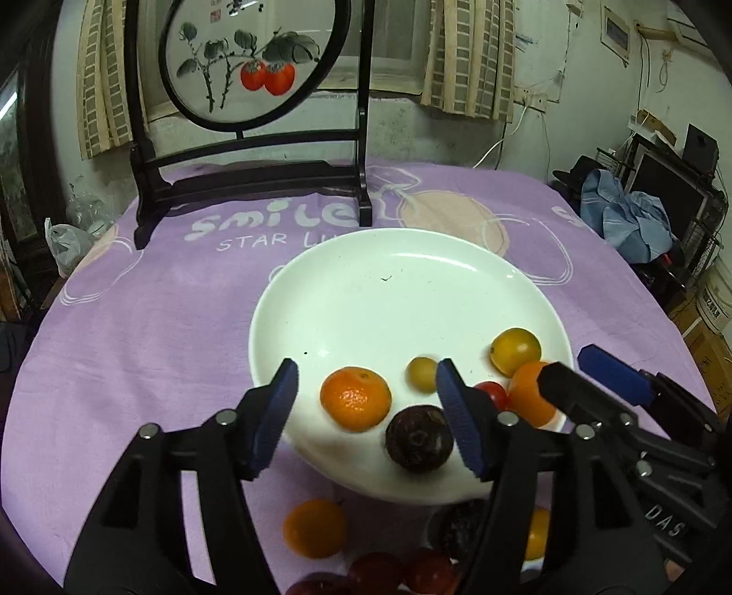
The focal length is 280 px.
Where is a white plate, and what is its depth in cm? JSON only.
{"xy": [412, 256], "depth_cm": 29.0}
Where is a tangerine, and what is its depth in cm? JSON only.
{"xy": [356, 398], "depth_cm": 15.1}
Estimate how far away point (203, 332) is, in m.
0.221
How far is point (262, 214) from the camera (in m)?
0.361
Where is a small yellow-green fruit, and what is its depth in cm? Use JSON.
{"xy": [422, 374], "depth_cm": 18.1}
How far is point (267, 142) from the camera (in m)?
0.333
